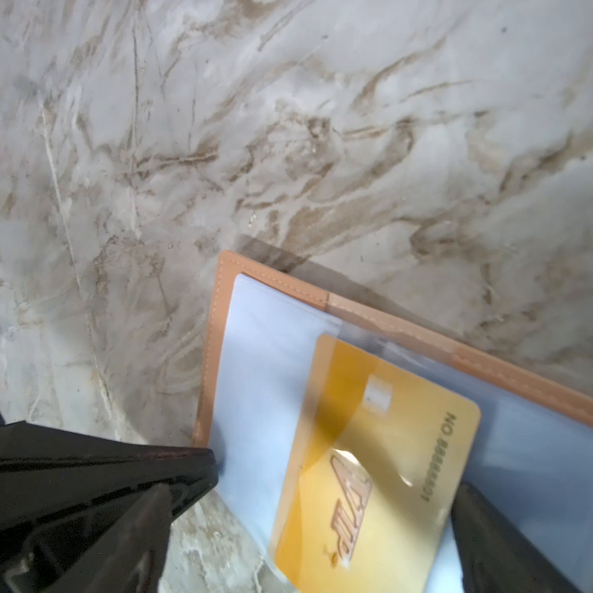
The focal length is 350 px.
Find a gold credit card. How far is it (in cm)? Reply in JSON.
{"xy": [386, 430], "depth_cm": 10.2}
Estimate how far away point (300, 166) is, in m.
0.138
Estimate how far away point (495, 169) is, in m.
0.097
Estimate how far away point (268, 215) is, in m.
0.148
